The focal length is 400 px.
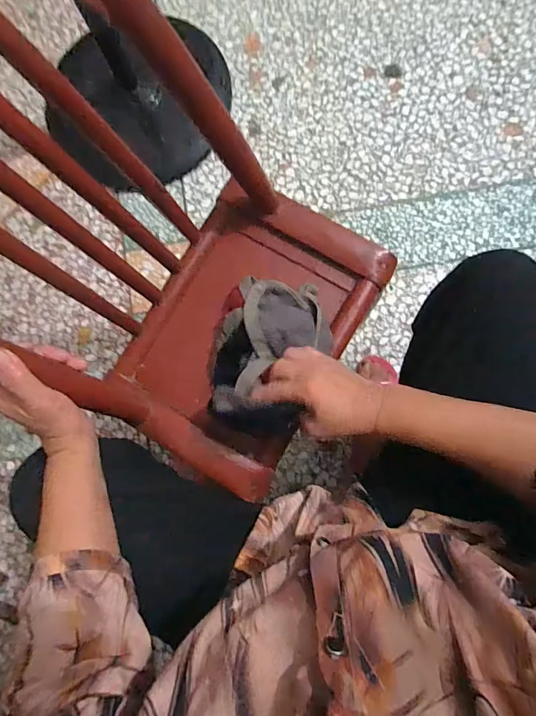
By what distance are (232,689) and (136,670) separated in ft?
0.411

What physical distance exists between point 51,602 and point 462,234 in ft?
3.011

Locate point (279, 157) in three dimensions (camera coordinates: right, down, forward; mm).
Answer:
(27, -454, 901)

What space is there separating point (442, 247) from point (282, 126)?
1.503 ft

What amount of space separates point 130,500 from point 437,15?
1.194 m

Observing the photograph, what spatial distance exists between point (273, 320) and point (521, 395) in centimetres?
28.9

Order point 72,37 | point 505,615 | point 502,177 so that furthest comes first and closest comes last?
point 72,37 → point 502,177 → point 505,615

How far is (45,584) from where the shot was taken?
0.330m

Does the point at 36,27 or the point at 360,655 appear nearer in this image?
the point at 360,655

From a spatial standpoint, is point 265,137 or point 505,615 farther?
point 265,137

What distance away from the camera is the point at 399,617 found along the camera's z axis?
24.3cm

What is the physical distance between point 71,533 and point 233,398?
0.651ft

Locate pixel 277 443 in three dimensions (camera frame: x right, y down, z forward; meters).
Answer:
(0.012, 0.108, 0.502)

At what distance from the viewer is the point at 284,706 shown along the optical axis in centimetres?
23.6

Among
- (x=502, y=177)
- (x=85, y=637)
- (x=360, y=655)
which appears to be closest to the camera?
(x=360, y=655)

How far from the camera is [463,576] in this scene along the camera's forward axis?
0.248 metres

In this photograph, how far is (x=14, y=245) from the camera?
36.7 cm

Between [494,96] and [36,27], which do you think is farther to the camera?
[36,27]

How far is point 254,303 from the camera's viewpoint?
523 mm

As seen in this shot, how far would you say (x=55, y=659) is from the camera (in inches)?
12.19

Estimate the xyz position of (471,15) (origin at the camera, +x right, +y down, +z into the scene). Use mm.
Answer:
(466, -782, 905)

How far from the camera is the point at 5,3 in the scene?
1021 millimetres

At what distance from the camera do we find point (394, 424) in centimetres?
38.5
